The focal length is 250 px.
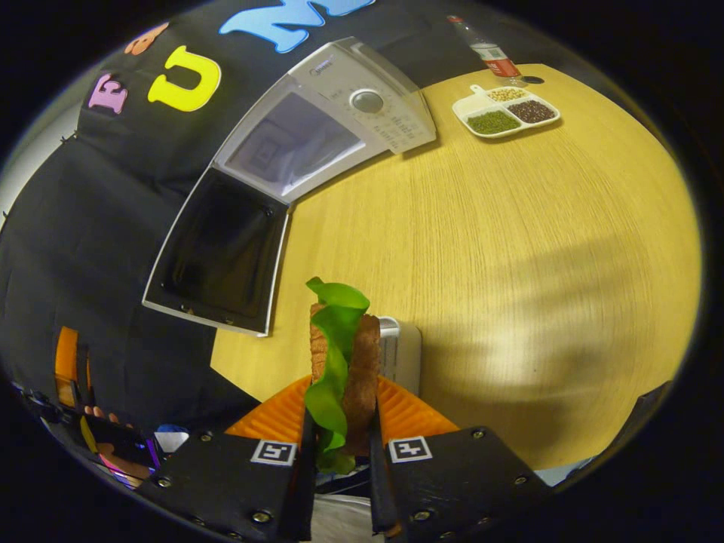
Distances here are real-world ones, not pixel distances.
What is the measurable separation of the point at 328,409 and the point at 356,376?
0.083 feet

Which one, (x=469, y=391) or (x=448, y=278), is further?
(x=448, y=278)

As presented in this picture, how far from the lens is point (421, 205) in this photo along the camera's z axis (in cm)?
29.6

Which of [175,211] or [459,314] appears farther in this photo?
[175,211]

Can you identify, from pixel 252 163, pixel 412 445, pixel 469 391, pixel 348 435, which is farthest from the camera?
pixel 252 163

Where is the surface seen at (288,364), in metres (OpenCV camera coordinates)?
(-0.114, 0.168, 0.345)

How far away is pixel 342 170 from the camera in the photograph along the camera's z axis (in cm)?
41.8

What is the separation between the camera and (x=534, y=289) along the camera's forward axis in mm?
176

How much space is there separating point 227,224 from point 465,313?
1.372 feet

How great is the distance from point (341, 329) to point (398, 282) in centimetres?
17.5

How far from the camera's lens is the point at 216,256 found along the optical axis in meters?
0.361

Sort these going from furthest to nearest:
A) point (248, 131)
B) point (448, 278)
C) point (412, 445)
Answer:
point (248, 131) > point (448, 278) > point (412, 445)

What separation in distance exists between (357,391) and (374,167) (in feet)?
1.316

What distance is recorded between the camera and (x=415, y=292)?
0.838 feet

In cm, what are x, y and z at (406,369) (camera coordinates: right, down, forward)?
(4.0, 9.4, 19.0)

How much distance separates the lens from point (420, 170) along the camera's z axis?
0.321 m

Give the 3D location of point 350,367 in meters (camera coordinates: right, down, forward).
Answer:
(-0.005, 0.053, 0.110)

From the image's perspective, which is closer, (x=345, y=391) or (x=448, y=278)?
(x=345, y=391)

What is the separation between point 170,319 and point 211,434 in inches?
42.59

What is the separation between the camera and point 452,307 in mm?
222

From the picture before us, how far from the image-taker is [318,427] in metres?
0.087

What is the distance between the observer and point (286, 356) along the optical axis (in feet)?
1.165

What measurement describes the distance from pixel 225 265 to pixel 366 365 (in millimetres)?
356
